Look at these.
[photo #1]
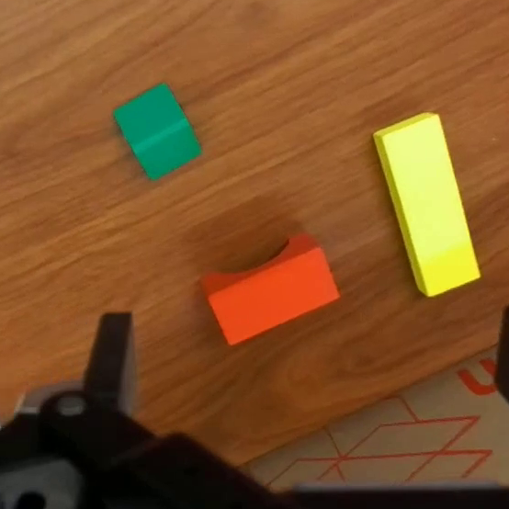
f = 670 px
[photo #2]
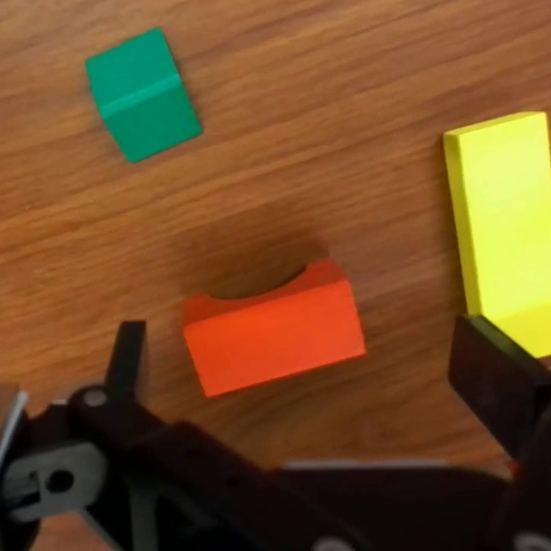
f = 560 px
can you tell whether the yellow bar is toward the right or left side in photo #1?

Right.

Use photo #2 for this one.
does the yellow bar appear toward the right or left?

Right.

